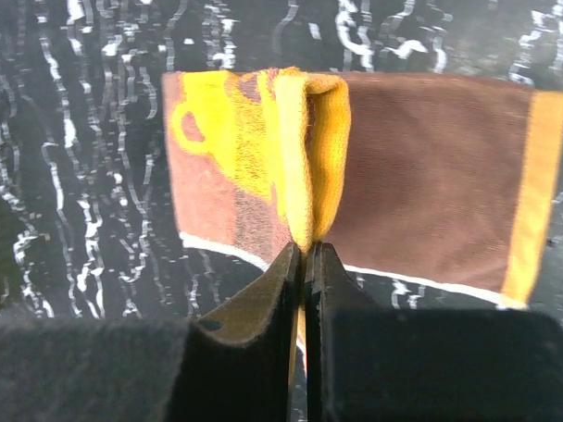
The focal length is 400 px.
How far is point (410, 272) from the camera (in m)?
0.264
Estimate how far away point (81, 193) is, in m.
0.387
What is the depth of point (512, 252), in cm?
23.5
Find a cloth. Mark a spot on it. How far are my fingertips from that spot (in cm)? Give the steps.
Where the fingertips would meet: at (305, 250), depth ≈ 14.9 cm
Cloth: at (451, 154), depth ≈ 23.2 cm
Ahead = object depth - fingertip depth = 23.2 - 14.9 = 8.3 cm
Right of the fingertips ≈ 7.9 cm
Down from the fingertips ≈ -4.6 cm
Total distance = sqrt(ahead^2 + right^2 + down^2) = sqrt(8.3^2 + 7.9^2 + (-4.6)^2) = 12.3 cm
